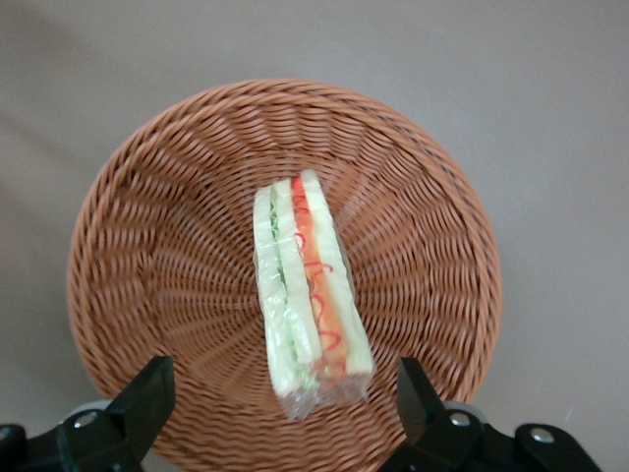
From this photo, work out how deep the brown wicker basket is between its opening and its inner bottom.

Around 4.0 cm.

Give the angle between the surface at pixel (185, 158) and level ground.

Around 57 degrees.

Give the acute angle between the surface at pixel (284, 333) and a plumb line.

Around 40 degrees.

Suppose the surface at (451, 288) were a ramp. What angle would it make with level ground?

Around 62 degrees.

